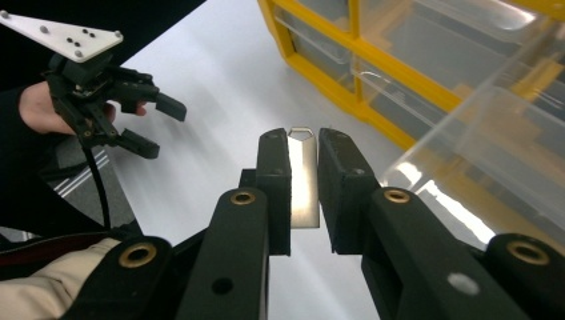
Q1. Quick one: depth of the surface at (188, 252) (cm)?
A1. Around 6.9 centimetres.

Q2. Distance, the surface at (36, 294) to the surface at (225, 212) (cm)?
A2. Around 37.2 centimetres.

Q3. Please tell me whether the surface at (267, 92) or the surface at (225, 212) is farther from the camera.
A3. The surface at (267, 92).

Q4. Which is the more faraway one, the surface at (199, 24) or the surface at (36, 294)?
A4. The surface at (199, 24).

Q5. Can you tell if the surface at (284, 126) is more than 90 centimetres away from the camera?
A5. Nope.

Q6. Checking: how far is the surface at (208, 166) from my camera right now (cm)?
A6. Around 38.6 centimetres.

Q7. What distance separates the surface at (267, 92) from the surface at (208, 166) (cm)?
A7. Around 13.0 centimetres.

